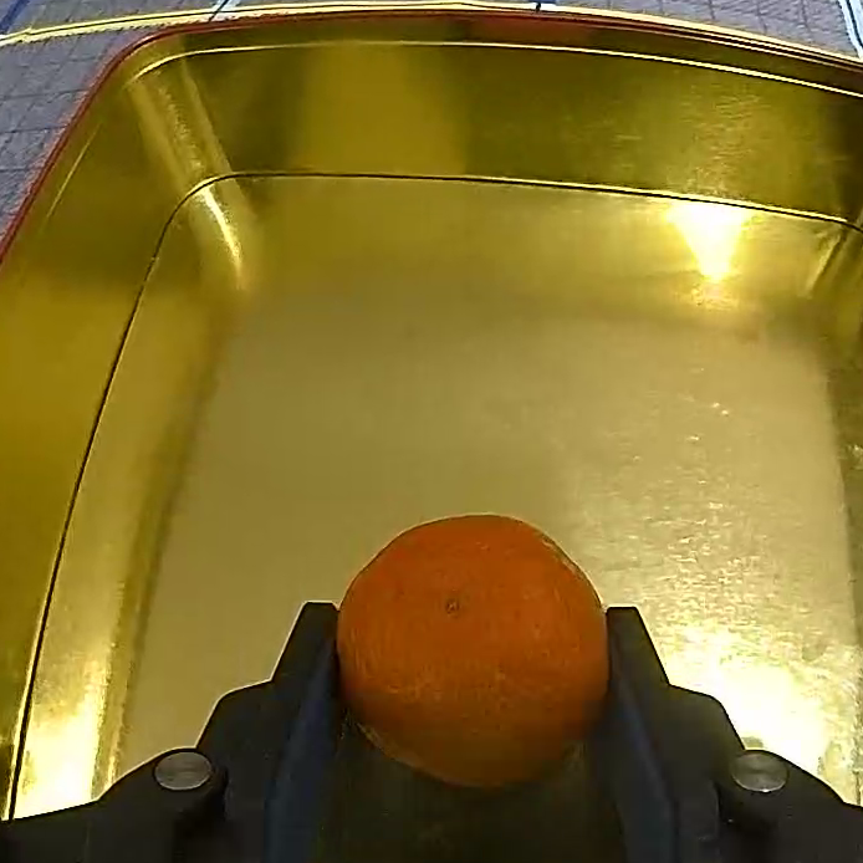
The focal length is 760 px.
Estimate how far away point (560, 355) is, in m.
0.152
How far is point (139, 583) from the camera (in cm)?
13.4
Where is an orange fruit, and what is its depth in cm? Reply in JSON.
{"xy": [473, 632], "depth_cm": 9.7}
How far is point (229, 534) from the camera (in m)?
0.139
